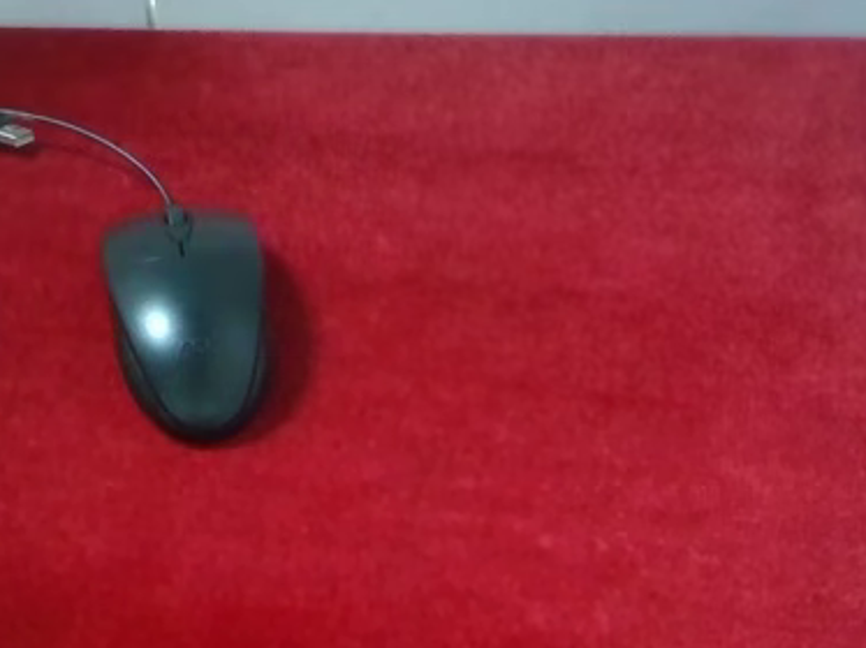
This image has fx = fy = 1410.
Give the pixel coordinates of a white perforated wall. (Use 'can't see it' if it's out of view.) can't see it
